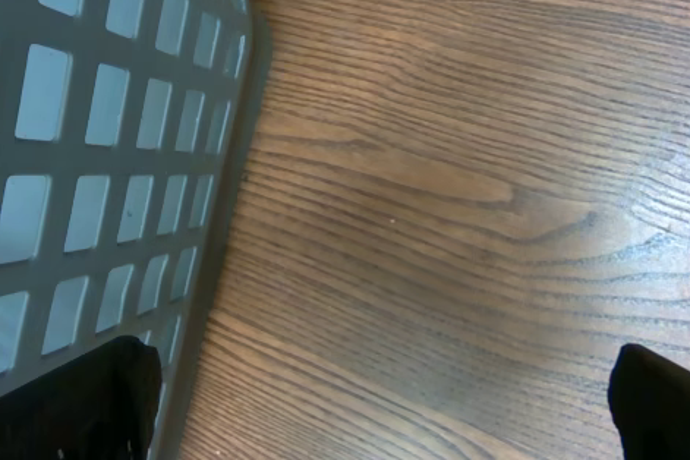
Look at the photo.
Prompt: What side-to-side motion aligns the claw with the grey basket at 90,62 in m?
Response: Left 0.086 meters.

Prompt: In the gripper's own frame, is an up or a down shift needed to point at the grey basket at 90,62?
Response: Up.

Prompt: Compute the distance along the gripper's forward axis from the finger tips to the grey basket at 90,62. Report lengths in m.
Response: About 0.073 meters.

